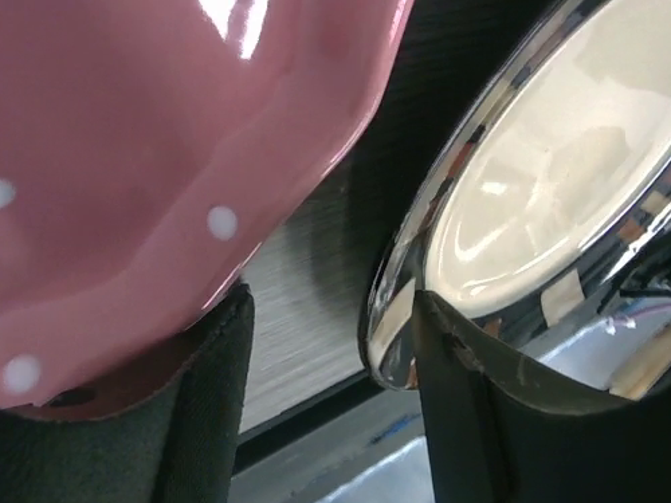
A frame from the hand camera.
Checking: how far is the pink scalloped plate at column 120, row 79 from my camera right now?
Approx. 8.8 cm
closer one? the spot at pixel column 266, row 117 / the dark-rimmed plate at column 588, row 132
The spot at pixel column 266, row 117
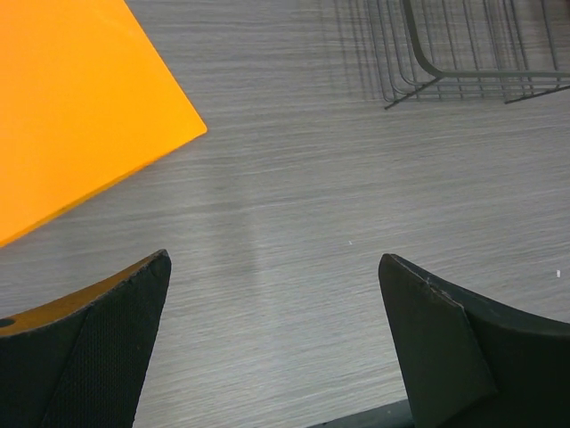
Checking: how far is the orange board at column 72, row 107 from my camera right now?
Approx. 32.2 cm
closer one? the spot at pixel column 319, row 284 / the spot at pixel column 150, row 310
The spot at pixel column 150, row 310
